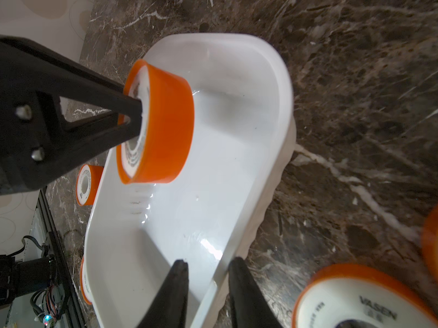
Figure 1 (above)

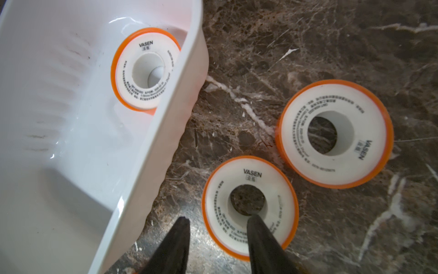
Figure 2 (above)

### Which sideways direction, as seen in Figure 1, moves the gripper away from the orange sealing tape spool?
Right

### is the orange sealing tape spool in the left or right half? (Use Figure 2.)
Left

